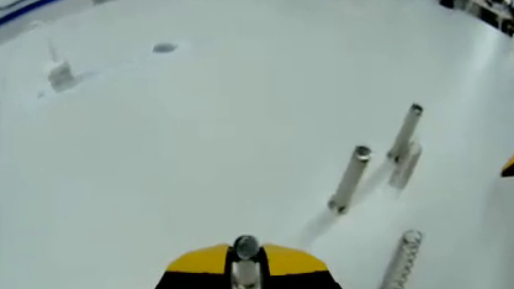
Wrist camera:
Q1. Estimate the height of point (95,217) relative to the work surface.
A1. About 0.0 inches

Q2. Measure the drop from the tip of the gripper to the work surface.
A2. About 1.7 inches

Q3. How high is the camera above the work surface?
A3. About 6.4 inches

